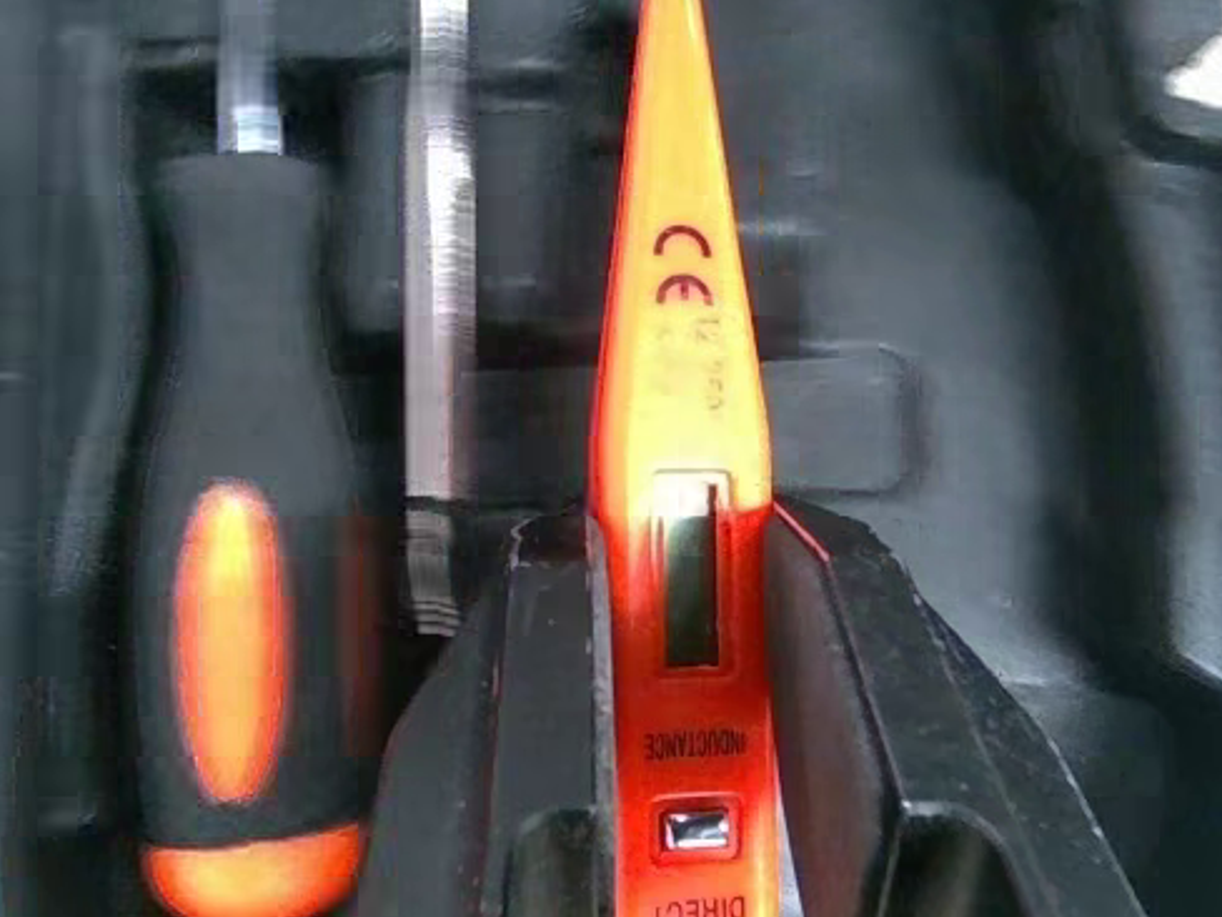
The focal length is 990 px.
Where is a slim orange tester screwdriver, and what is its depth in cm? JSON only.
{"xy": [667, 402], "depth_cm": 9.1}
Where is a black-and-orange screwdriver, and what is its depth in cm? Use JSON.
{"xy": [236, 630], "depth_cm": 9.7}
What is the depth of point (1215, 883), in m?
0.105
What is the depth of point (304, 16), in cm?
11.3
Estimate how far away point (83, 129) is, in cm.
10.7
